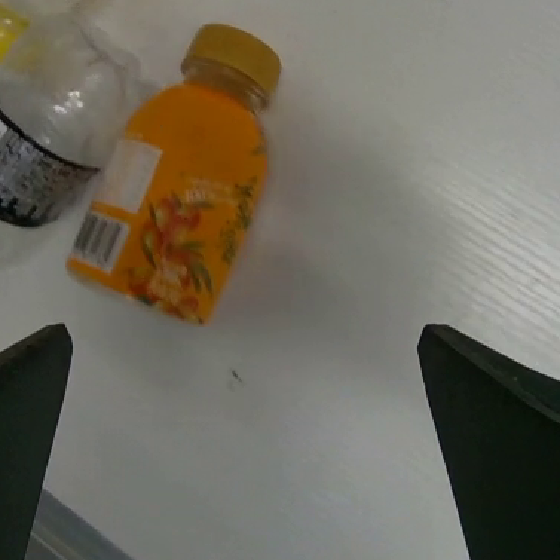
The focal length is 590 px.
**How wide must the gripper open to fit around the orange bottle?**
60 millimetres

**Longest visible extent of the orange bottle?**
117 millimetres

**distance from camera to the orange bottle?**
215 millimetres

